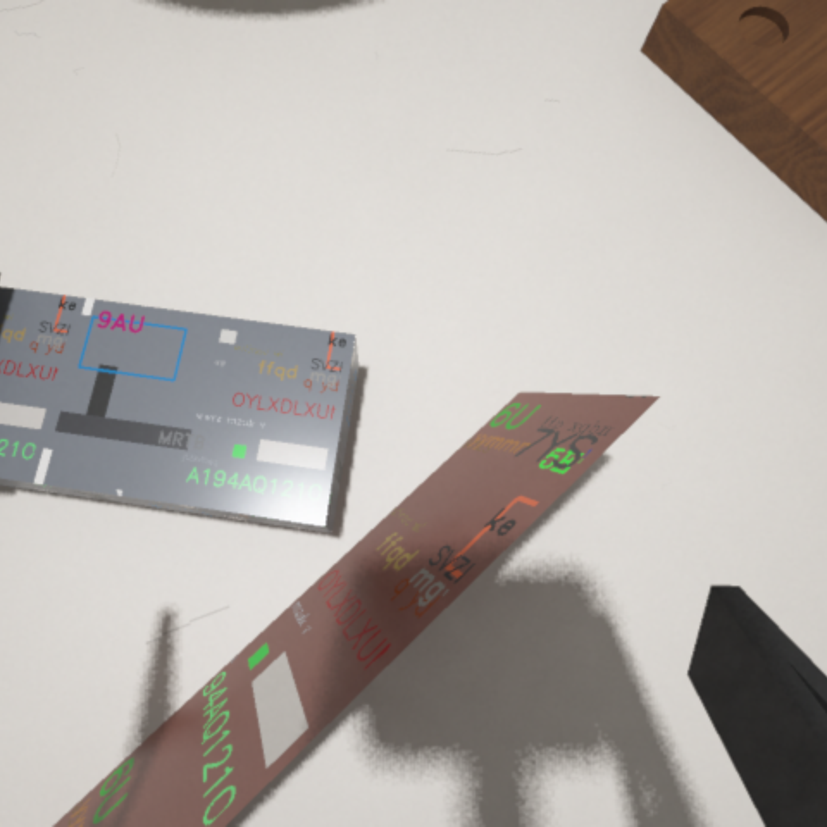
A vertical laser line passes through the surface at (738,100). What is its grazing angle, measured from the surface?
about 0 deg
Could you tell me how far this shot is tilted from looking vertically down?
about 15 deg
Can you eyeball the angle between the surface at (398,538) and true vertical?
about 23 deg
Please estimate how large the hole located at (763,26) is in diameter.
about 1.4 cm
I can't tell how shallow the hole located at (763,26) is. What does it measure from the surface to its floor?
about 0.3 cm
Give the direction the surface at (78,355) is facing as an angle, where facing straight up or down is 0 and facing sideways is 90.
about 0 deg
